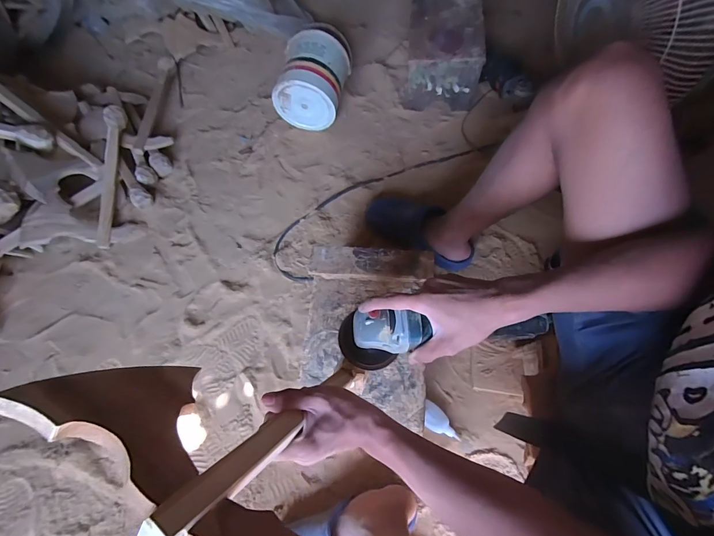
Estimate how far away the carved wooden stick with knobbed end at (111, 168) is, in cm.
91.8
